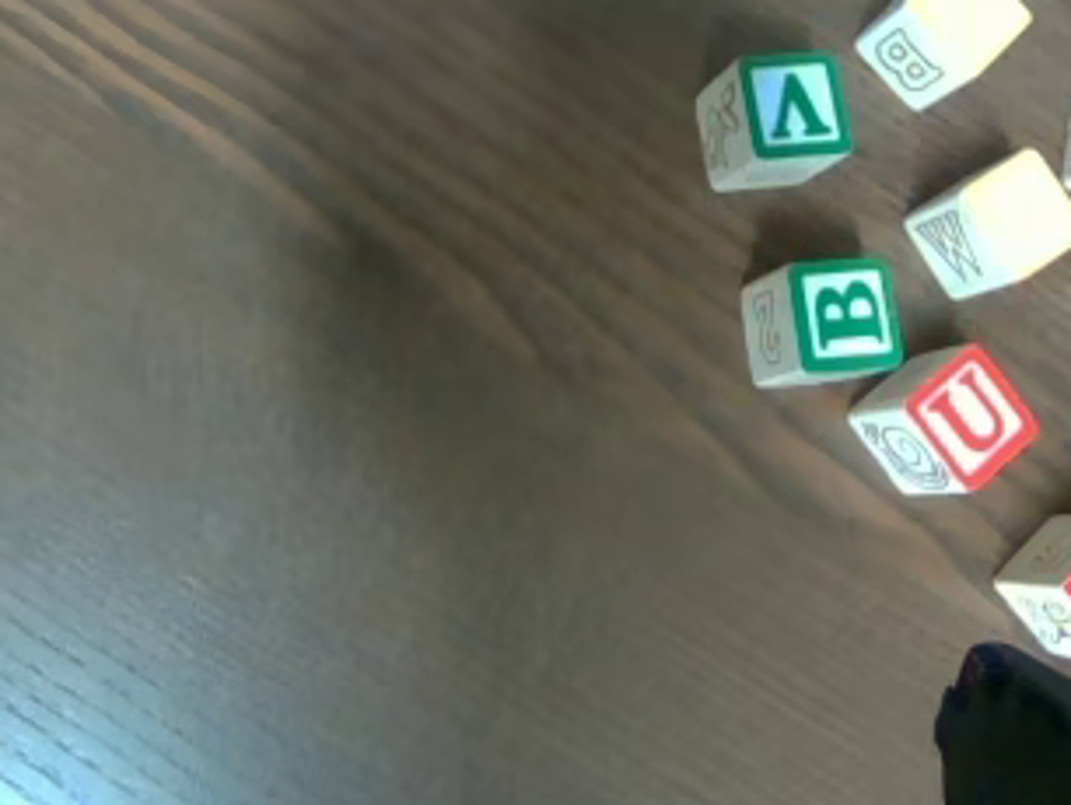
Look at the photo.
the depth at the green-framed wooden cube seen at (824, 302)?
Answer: 30.5 centimeters.
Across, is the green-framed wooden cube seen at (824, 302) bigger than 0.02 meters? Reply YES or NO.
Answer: YES.
